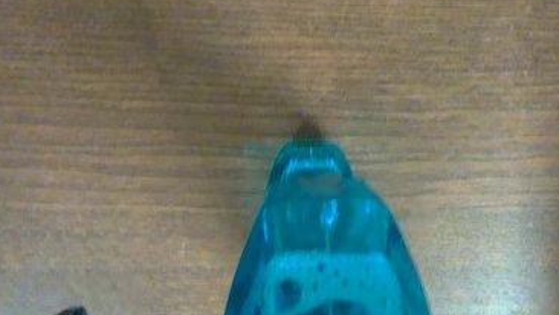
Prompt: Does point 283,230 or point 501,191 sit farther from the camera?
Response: point 501,191

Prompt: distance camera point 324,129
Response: 20.5cm

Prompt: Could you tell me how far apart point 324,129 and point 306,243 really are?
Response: 13.1cm

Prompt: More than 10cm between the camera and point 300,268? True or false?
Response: false

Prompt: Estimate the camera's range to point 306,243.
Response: 7.7cm

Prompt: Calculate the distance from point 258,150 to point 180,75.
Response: 4.3cm

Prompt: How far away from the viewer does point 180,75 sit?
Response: 20.4cm

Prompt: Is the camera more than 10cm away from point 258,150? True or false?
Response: true

